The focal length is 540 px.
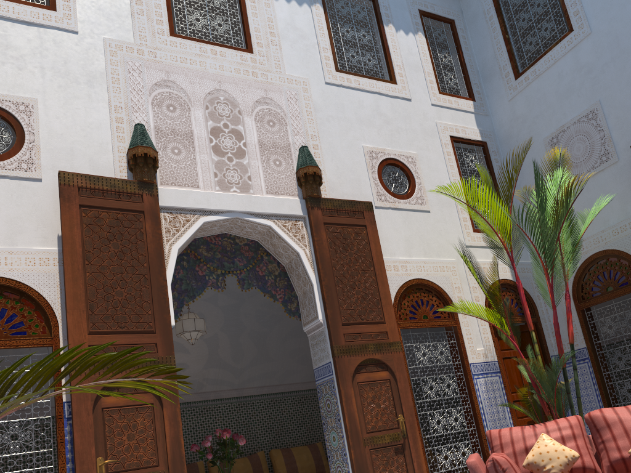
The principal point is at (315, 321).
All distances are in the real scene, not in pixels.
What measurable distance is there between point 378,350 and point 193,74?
2.40 meters

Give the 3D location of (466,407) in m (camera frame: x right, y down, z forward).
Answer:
(1.20, 0.68, 4.29)

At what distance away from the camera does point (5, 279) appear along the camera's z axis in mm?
2955

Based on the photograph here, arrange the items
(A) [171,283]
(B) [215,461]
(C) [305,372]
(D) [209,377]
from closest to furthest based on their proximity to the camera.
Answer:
1. (A) [171,283]
2. (B) [215,461]
3. (D) [209,377]
4. (C) [305,372]

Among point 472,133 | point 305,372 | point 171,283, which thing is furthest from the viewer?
point 305,372

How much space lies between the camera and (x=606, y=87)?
431 centimetres

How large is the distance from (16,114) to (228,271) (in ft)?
5.26

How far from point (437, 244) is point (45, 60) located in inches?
123

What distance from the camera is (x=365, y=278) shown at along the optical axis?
157 inches

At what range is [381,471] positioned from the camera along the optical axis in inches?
142

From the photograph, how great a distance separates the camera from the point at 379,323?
395cm

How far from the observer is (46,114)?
3324mm

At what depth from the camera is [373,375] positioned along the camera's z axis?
12.5 ft

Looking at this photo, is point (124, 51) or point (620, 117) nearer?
point (124, 51)

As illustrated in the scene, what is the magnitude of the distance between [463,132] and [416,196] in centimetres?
104

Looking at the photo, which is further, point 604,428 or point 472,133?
point 472,133

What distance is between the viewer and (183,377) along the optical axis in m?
2.50

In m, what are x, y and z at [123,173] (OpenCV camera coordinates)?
(-1.22, -0.94, 3.43)

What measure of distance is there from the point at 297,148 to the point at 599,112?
2.46 meters

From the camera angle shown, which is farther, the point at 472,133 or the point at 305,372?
the point at 305,372

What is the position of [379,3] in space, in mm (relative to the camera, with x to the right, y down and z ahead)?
(598, -2986, 5060)

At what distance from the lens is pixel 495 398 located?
432cm

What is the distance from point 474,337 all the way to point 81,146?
3.20m
